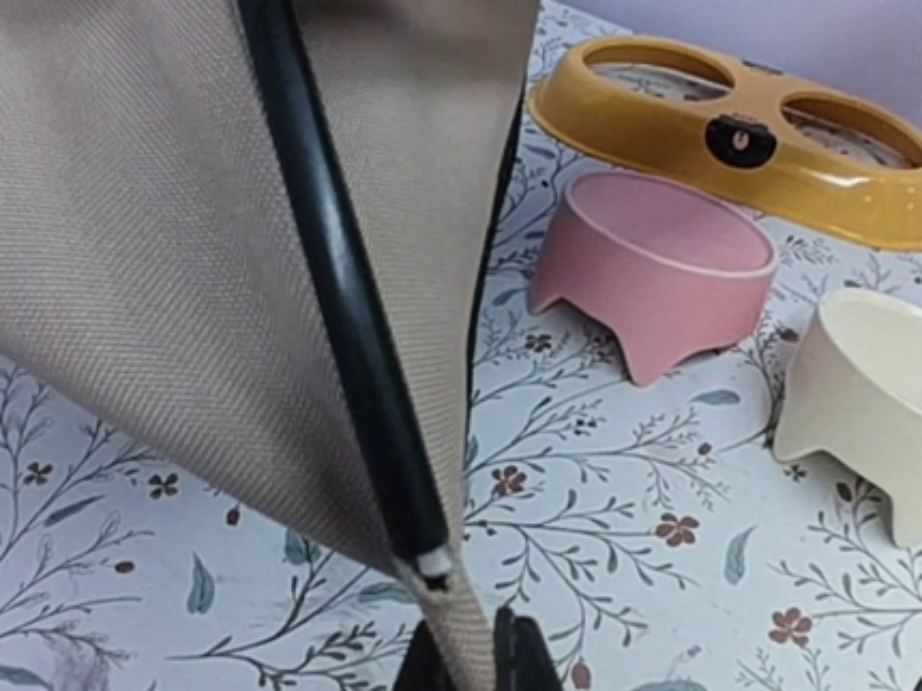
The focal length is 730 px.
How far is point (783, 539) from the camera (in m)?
0.277
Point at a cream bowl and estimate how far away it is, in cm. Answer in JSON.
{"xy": [901, 404], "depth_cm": 25.4}
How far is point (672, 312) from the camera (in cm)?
33.0
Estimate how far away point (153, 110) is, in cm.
8.4
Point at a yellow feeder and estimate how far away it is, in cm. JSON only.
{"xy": [751, 159], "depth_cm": 48.9}
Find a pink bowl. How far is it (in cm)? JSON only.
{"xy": [652, 273], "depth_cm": 32.5}
